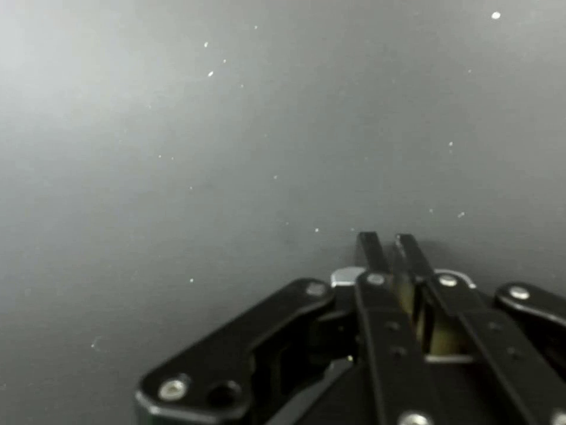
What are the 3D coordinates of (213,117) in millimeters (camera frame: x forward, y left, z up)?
(201, 32, 44)

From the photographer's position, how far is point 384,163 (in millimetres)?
182

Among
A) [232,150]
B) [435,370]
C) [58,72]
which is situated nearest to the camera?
[435,370]

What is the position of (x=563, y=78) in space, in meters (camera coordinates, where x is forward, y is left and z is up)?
(0.162, -0.109, 0.052)

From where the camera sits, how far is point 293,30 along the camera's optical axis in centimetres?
18.9

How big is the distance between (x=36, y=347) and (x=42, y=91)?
0.13 meters

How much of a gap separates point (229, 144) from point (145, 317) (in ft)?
0.31

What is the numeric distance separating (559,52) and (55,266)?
9.84 inches

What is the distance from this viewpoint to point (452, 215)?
0.18 meters

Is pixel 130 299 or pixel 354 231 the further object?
pixel 130 299

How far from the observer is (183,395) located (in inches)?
3.29

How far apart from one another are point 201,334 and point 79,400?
0.08m

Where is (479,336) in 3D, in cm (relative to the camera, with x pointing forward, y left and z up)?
(9.2, -4.3, -2.7)

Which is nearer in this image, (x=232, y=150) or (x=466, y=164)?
(x=466, y=164)

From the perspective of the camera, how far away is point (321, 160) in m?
0.19

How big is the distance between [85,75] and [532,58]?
0.658 feet

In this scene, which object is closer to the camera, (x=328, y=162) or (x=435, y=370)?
(x=435, y=370)

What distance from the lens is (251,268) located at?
0.657 ft

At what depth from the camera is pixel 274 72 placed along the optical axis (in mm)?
192

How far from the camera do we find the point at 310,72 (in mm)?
188

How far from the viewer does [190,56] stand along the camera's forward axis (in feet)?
0.67

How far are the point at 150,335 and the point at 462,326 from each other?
163 millimetres

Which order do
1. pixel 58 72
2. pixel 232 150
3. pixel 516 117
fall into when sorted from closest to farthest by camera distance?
pixel 516 117 → pixel 232 150 → pixel 58 72
